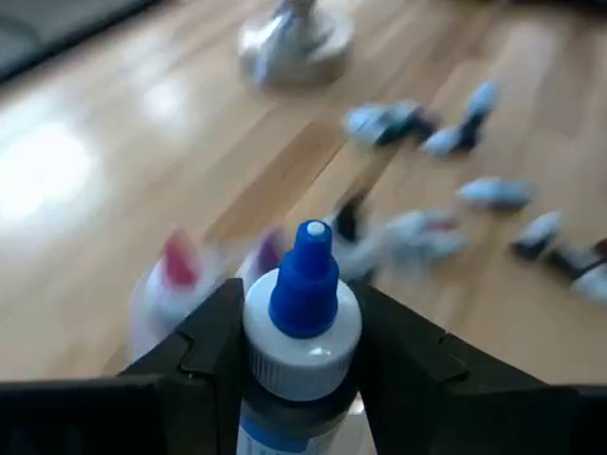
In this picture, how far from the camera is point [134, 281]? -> 26.9 cm
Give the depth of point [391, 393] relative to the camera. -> 7.8 cm
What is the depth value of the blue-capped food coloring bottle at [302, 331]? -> 8.2 cm
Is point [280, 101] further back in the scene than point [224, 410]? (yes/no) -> Yes
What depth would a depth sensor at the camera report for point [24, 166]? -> 33.8 cm
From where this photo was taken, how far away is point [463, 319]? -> 26.6 cm
